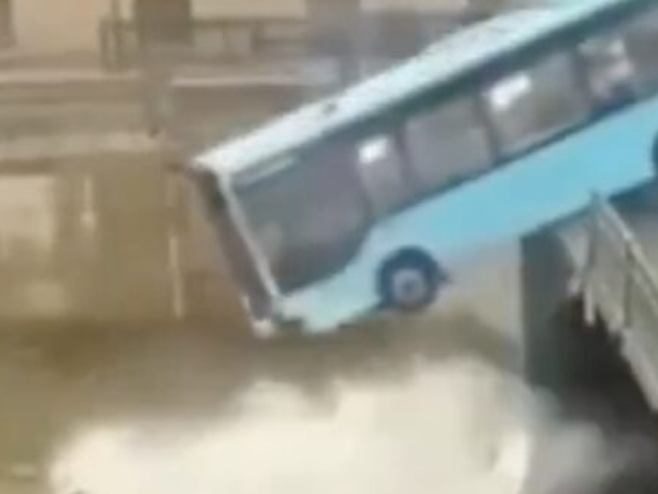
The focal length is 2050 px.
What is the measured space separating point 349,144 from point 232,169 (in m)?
1.11

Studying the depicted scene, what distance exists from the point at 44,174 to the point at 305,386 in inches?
278

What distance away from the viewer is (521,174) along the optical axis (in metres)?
19.4

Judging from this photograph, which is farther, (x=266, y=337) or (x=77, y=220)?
(x=77, y=220)

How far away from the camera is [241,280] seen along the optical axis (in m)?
19.5

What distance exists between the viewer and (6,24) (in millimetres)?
35755

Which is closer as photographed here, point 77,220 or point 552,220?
point 552,220

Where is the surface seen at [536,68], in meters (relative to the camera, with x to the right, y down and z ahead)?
(1.97, -1.70, 19.53)

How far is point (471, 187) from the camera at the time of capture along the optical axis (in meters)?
19.3

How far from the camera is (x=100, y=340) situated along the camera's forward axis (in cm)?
2317

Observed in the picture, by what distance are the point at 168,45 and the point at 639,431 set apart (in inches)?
680

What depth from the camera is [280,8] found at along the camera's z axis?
116ft

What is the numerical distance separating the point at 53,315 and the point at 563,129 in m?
7.29

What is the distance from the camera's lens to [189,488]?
17.8 m

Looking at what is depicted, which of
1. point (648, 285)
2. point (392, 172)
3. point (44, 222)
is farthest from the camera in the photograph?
point (44, 222)

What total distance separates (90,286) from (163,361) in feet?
9.71

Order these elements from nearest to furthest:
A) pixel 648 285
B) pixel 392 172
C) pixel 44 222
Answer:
pixel 648 285 → pixel 392 172 → pixel 44 222

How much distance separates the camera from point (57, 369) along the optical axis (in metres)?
22.0

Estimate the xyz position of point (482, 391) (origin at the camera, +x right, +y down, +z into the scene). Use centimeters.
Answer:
(154, 145, 2043)

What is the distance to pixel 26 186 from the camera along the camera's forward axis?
26469 millimetres

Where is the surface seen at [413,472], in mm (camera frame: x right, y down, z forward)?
(744, 1986, 17981)

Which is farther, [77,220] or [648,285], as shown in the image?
[77,220]

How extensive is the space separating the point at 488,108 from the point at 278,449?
3760 mm
